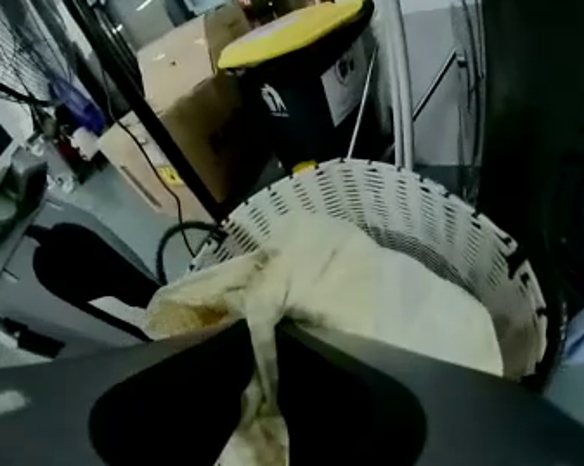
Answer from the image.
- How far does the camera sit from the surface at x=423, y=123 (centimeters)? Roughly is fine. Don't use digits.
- Sixty-eight centimetres
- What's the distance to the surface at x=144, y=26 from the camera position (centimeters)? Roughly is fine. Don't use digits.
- One hundred twenty-two centimetres
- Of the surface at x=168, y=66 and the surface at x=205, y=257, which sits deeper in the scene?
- The surface at x=168, y=66
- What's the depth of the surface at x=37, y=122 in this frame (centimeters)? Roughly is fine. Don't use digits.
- Two hundred four centimetres
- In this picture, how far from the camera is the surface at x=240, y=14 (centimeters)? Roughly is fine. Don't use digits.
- Eighty-four centimetres
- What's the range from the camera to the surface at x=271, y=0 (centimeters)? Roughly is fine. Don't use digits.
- Ninety-seven centimetres
